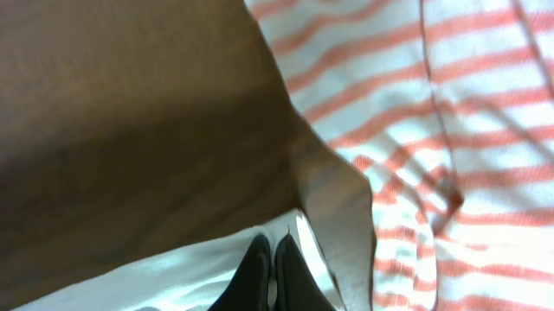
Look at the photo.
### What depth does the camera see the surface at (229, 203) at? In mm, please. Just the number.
188

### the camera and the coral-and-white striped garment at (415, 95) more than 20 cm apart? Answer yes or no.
no

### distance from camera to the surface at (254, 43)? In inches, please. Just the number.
6.8

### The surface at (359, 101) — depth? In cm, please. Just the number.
15.2

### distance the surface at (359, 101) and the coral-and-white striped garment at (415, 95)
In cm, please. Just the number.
3.2

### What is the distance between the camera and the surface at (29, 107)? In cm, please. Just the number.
19.4

